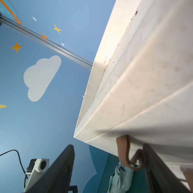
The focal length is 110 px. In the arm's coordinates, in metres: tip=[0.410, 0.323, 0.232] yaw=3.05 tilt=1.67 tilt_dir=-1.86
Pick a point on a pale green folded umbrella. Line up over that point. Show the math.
Pale green folded umbrella: at (120, 179)
Where the gripper would land: (116, 158)
Gap right in the image ~ -0.221 m (measured in the arm's xy plane; from this camera angle, the point appears right of the landing spot)
Gap up in the image ~ 0.205 m (measured in the arm's xy plane; from this camera angle, the point appears below the landing spot)
Image right, in the arm's axes = (cos(yaw), sin(yaw)) = (cos(3.05), sin(3.05)) = (-0.996, 0.091)
Image up, in the arm's axes = (-sin(yaw), cos(yaw)) = (-0.091, -0.996)
Move = gap right * image right + gap up * image up = -0.221 * (-0.996, 0.091) + 0.205 * (-0.091, -0.996) = (0.201, -0.224) m
Goal = tip + move = (0.410, 0.323) + (0.201, -0.224) = (0.611, 0.099) m
Distance to move = sqrt(0.201**2 + (-0.224)**2) = 0.301 m
Lined up before the move (within 0.02 m)? 0.301 >= 0.02, so no
